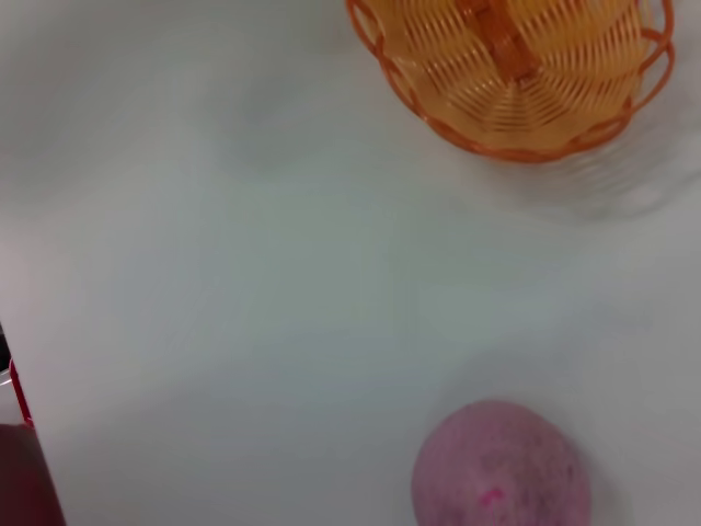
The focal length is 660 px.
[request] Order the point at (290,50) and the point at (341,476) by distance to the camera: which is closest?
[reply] point at (341,476)
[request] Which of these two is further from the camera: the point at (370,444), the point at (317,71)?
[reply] point at (317,71)
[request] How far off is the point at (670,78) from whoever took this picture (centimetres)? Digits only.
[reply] 30.4
